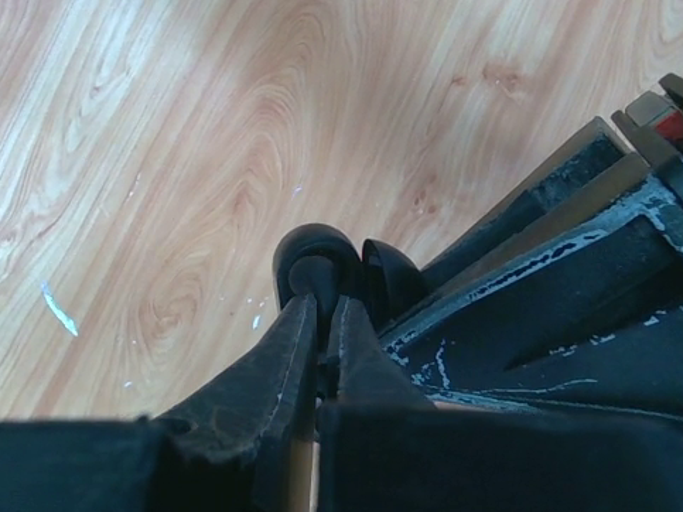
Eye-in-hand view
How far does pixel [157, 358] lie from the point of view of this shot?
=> 34.4 cm
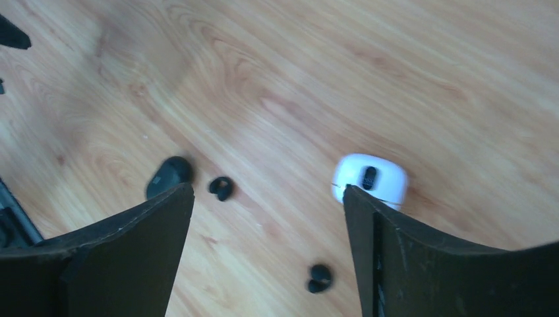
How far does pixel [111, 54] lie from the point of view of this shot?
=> 35.2 cm
